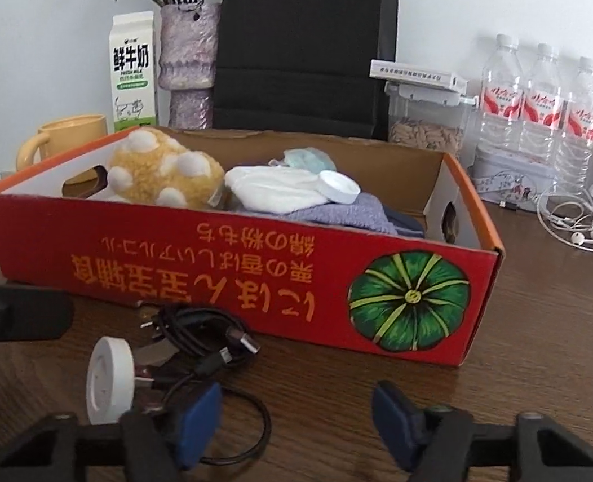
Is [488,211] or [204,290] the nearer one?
[204,290]

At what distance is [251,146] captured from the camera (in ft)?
1.360

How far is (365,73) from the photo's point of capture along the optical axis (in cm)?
51.5

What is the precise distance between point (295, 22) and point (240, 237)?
455mm

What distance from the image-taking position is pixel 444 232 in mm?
309

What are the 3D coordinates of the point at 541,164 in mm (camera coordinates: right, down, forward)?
(306, -104, 458)

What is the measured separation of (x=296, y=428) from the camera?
0.553ft

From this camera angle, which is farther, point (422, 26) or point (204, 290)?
point (422, 26)

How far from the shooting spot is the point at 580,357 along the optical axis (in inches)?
8.52

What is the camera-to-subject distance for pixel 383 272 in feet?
0.631

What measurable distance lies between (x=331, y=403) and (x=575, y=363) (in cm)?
16.1

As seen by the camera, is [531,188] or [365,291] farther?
[531,188]

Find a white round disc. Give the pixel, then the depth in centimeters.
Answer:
(109, 379), 12.9 centimeters

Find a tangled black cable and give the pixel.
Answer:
(201, 334)

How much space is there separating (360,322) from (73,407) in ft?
0.487

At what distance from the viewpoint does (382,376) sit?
20.1cm

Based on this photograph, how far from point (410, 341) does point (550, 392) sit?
8.8 cm

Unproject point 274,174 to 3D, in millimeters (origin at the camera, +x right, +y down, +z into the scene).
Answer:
(-16, -48, 303)

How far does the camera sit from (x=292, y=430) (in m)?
0.168
